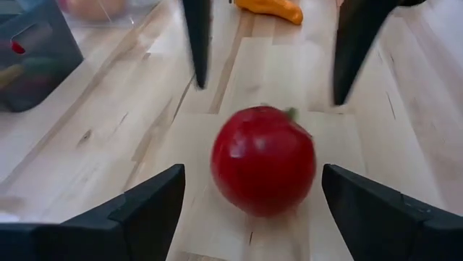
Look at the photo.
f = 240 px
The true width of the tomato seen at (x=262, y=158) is 6 cm.
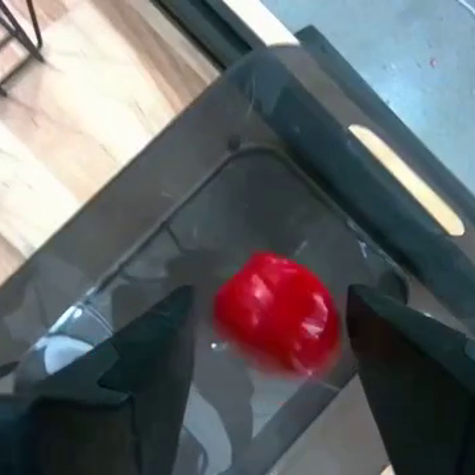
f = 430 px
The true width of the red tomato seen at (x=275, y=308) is 3 cm.
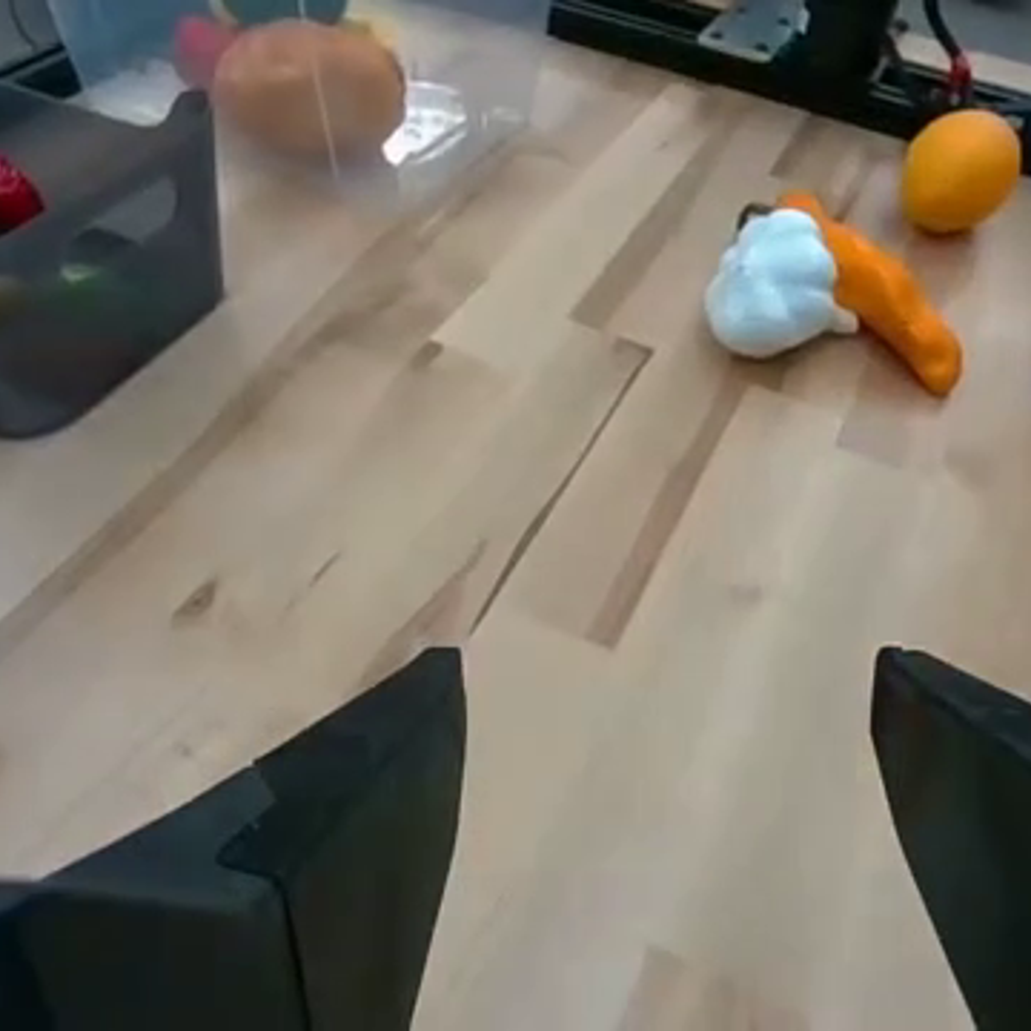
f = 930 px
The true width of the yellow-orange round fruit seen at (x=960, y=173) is 6 cm.
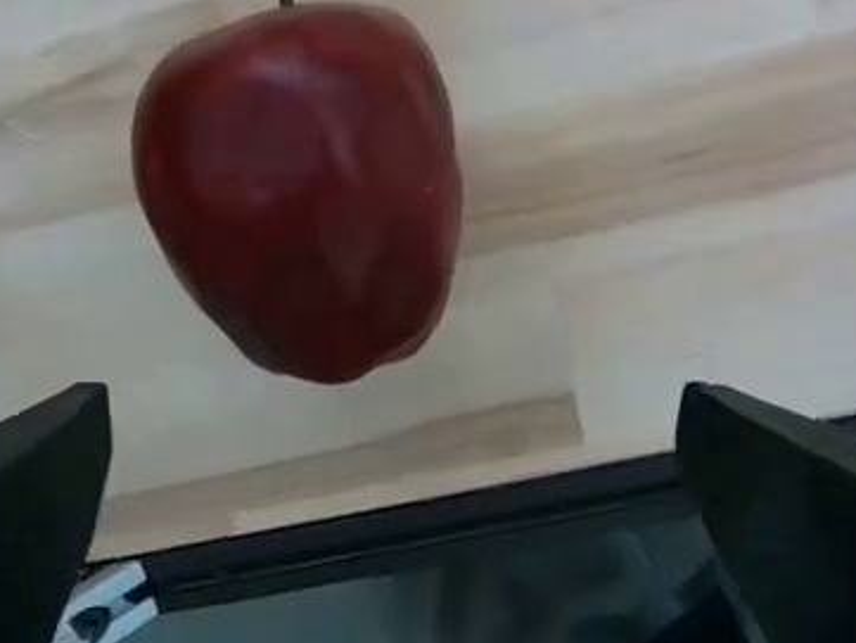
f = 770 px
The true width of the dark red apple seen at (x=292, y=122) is 7 cm.
